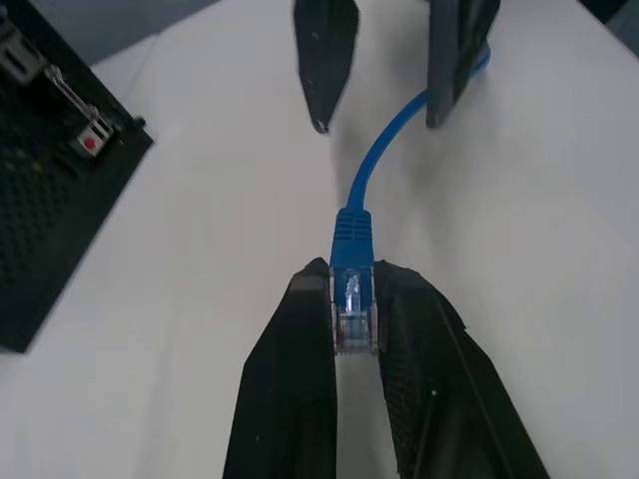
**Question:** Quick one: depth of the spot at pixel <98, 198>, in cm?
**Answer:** Looks like 27.5 cm.

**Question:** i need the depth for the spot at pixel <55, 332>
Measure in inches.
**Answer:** Close to 9.0 in.

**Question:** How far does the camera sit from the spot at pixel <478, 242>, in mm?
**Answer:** About 155 mm from the camera.

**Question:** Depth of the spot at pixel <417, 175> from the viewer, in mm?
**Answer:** 187 mm or so.

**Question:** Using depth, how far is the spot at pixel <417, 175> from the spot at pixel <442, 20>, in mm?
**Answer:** Roughly 91 mm.

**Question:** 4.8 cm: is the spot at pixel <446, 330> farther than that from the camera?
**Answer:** Yep

